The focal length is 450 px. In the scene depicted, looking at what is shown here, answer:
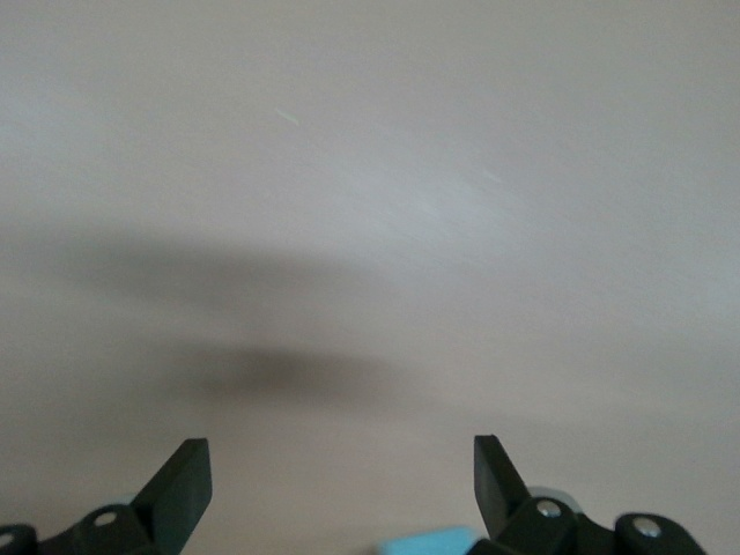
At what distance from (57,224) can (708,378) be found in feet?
1.454

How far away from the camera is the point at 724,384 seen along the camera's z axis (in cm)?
31.7

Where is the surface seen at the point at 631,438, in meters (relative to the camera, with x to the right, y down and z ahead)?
(0.184, 0.113, 0.315)

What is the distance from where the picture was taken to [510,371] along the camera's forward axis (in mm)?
301

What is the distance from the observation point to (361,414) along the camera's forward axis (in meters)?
0.295

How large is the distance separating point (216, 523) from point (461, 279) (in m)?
0.228

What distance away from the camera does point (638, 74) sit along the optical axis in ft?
0.945

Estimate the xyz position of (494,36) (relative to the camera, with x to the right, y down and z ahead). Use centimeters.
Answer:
(7.6, -15.2, 27.7)

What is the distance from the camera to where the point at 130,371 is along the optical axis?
0.278m

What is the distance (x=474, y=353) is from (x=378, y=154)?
14.3 cm

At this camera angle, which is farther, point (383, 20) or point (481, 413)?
point (481, 413)

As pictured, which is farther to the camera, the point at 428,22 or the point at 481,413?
the point at 481,413

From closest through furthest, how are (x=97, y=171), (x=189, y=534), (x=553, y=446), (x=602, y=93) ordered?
(x=189, y=534), (x=97, y=171), (x=602, y=93), (x=553, y=446)

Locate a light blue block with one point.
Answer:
[434, 541]

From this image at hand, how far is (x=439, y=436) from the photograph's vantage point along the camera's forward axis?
0.302m

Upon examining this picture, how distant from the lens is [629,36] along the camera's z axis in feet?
0.935

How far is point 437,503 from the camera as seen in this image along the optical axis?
30.7 cm

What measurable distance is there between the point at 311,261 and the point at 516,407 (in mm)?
170
